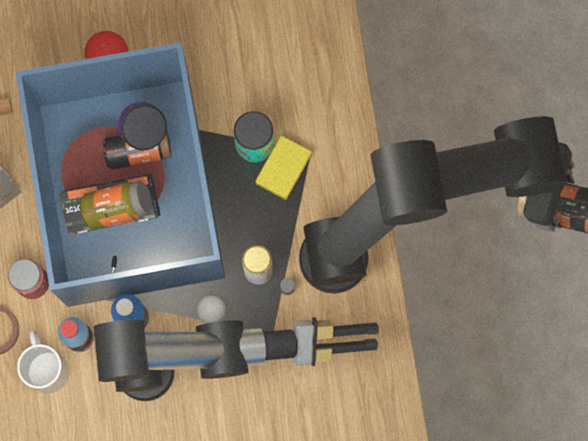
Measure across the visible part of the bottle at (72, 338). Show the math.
True span ≈ 5.1 cm
Opposite edges: (66, 346), (85, 324)
Apparent span = √((85 − 66)² + (346 − 324)²) = 29 px
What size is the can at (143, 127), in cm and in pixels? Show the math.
True span ≈ 8.8 cm
Opposite edges: (124, 108), (159, 143)
Apparent span = √((159 − 124)² + (143 − 108)²) = 49 px
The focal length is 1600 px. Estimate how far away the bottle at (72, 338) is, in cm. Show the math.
Depth = focal length × true span / apparent span = 1600 × 5.1 / 29 = 281.4 cm
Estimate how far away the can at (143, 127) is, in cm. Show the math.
Depth = focal length × true span / apparent span = 1600 × 8.8 / 49 = 287.3 cm
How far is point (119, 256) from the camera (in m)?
3.01
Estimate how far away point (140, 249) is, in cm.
301.3
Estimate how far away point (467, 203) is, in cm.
379.6
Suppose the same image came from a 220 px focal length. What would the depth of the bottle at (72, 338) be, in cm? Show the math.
Depth = focal length × true span / apparent span = 220 × 5.1 / 29 = 38.7 cm
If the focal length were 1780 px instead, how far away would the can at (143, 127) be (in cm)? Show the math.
Depth = focal length × true span / apparent span = 1780 × 8.8 / 49 = 319.7 cm
